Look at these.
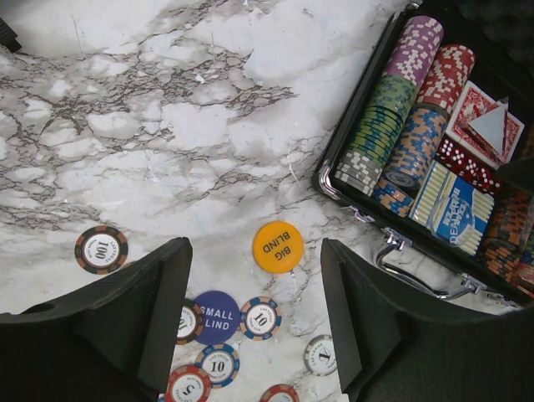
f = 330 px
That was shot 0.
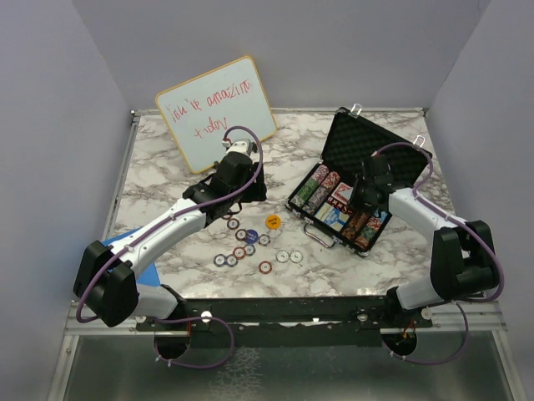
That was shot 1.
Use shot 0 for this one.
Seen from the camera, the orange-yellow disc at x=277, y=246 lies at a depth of 30.6 cm.
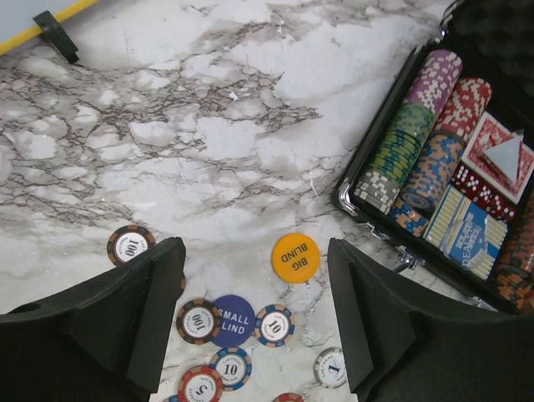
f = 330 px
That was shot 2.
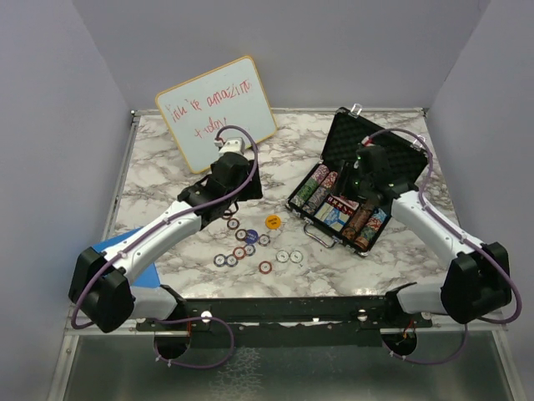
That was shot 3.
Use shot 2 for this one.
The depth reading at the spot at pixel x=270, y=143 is 32.3 cm.
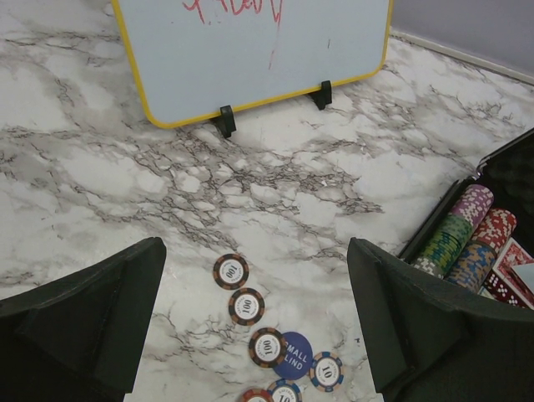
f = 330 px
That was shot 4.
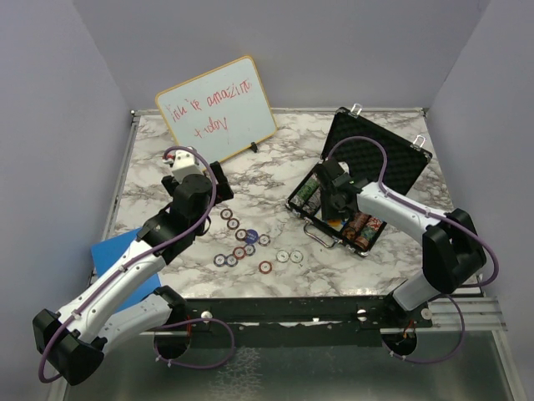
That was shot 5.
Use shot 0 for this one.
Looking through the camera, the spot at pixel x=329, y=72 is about 32.6 cm away.
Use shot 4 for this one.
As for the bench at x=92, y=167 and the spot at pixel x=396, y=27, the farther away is the spot at pixel x=396, y=27.
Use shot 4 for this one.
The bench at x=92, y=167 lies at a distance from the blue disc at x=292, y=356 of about 30.2 cm.
